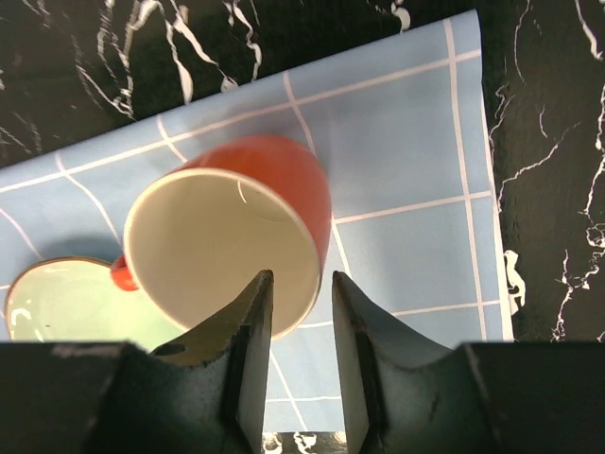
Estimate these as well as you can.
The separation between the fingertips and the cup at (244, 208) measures 9.6 cm.
